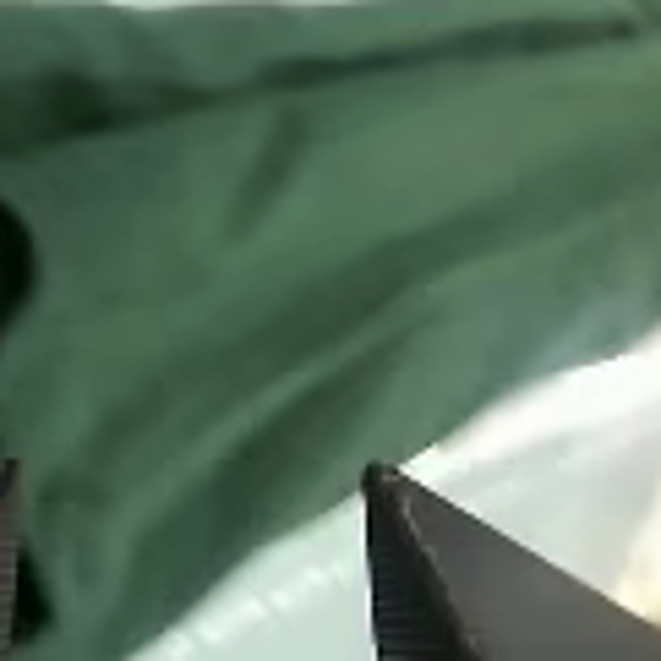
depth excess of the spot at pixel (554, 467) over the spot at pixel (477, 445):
8.6 cm
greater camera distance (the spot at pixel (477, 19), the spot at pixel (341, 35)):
the spot at pixel (477, 19)
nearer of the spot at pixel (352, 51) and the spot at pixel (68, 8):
the spot at pixel (68, 8)
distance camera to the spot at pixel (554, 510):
56.4 cm
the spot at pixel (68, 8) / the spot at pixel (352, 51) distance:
8.5 cm
